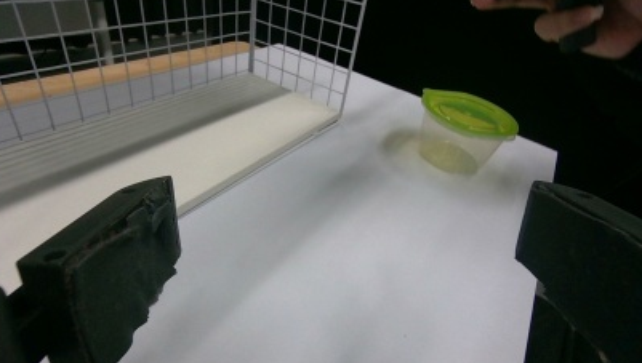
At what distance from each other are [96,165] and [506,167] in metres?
0.436

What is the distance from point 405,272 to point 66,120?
35.5cm

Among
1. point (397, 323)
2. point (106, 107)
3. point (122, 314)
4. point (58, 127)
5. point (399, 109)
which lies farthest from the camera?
point (399, 109)

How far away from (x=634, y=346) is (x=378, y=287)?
19.6 cm

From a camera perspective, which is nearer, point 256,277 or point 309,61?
point 256,277

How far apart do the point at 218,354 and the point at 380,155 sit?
0.270m

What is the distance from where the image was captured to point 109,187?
26.2 centimetres

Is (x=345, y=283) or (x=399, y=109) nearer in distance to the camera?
(x=345, y=283)

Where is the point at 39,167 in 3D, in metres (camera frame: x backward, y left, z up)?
(-0.265, 0.219, 0.011)

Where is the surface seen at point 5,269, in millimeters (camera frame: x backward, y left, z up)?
(-196, 181, -51)

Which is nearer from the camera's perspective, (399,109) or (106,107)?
(106,107)

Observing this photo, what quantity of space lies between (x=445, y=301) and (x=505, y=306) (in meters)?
0.046

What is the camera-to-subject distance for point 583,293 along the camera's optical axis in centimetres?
7.0

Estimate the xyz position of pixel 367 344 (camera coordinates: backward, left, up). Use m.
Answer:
(-0.214, -0.029, -0.101)

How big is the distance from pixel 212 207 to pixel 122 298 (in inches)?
8.98

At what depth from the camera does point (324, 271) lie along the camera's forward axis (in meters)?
0.253

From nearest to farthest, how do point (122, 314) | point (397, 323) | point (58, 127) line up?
point (122, 314), point (397, 323), point (58, 127)

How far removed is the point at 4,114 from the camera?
33.7 cm

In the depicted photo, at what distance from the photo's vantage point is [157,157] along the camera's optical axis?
0.302 m

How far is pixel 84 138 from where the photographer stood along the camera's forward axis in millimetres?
304

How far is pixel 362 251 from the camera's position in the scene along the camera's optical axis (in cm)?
27.5

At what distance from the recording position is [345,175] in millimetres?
354

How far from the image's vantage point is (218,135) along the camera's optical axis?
0.346 meters
